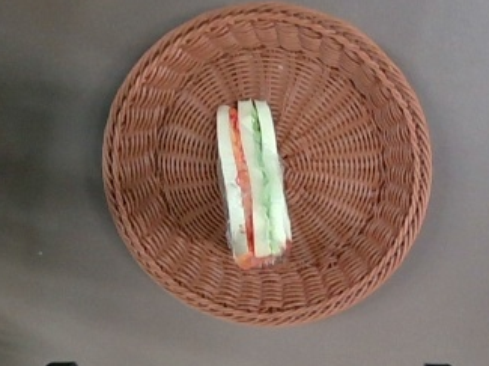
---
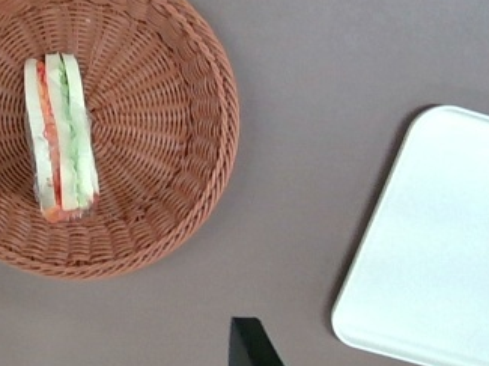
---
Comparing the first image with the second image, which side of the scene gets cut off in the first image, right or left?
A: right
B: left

A: right

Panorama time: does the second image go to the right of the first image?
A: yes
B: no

A: yes

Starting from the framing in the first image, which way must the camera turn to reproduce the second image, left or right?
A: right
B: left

A: right

